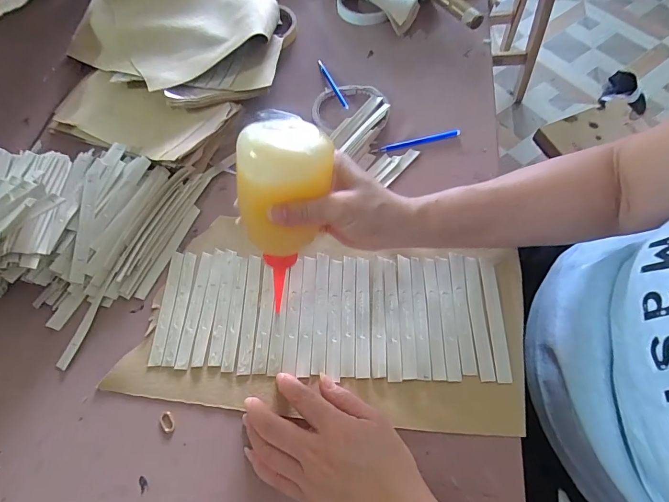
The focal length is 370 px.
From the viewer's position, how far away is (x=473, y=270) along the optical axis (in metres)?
0.373

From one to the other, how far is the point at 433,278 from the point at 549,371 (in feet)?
0.474

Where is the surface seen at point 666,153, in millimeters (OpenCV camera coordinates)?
(251, -74, 292)

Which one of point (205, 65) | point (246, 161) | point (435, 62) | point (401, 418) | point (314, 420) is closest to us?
point (246, 161)

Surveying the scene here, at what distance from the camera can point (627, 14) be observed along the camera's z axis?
1.466m

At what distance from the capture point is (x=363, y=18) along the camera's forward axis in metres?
0.525

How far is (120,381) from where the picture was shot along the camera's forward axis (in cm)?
33.7

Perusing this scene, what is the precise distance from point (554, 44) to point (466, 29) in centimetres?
117.7

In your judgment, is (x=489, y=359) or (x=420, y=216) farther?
(x=489, y=359)

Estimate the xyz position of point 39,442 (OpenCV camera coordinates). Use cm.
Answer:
(-25.8, 16.7, 31.8)

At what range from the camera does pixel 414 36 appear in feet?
1.698

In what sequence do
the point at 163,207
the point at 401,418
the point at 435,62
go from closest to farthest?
the point at 401,418, the point at 163,207, the point at 435,62

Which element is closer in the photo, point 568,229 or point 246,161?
point 246,161

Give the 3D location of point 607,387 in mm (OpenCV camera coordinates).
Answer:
(228, 114, 320)

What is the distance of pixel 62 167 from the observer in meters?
0.379

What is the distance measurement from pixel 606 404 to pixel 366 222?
253 mm

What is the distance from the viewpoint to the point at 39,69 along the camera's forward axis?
51.9cm

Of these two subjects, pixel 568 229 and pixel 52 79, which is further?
pixel 52 79

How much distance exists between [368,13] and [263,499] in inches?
22.94

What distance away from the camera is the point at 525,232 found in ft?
1.092

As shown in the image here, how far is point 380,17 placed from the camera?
0.526 meters

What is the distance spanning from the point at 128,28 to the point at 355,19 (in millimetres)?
312

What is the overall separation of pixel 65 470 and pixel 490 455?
1.164 feet
